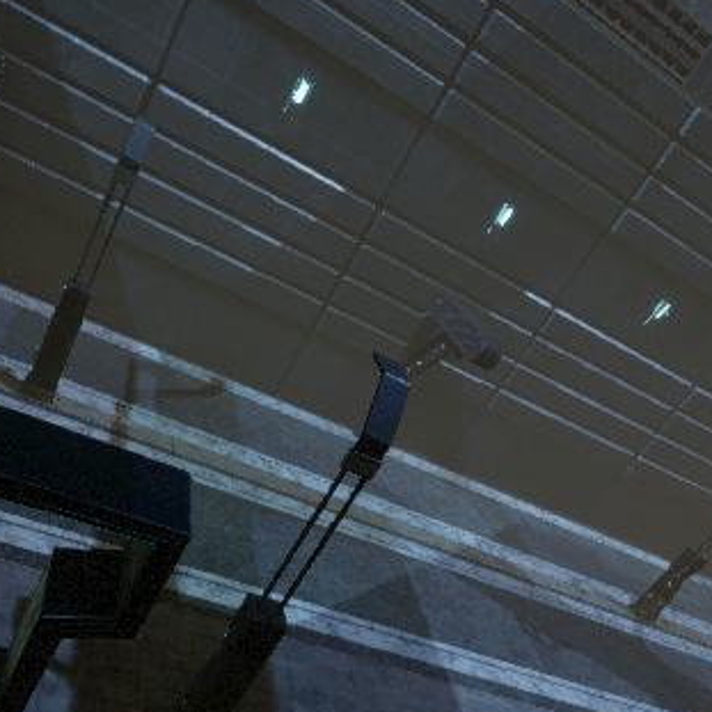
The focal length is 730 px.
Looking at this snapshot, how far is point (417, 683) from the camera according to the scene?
1267 centimetres

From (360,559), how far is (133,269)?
932 centimetres

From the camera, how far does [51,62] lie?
1654 centimetres

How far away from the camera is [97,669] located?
367 inches

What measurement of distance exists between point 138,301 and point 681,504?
19691 millimetres

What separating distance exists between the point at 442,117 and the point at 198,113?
19.1 feet

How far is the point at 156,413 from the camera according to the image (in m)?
16.5

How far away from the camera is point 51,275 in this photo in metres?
18.4

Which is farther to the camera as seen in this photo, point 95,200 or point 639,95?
point 639,95

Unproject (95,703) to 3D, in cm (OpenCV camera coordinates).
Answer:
(-338, 451, 883)

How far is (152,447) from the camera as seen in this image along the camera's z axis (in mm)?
15155

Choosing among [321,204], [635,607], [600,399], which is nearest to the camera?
[321,204]

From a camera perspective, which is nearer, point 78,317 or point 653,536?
point 78,317

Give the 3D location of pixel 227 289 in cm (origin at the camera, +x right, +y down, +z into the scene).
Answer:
(-336, -158, 1929)

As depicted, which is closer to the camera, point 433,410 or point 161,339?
point 161,339

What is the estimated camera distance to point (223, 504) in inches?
574

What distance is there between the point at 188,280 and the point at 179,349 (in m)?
1.93

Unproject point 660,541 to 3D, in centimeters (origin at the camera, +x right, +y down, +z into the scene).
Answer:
(1113, 695, 2655)

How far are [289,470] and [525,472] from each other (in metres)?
9.77

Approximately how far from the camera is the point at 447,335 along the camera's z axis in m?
19.4

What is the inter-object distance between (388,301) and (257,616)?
1313 cm

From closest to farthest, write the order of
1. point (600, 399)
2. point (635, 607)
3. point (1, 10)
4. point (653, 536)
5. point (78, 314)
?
point (78, 314) → point (1, 10) → point (635, 607) → point (600, 399) → point (653, 536)

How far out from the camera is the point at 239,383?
807 inches
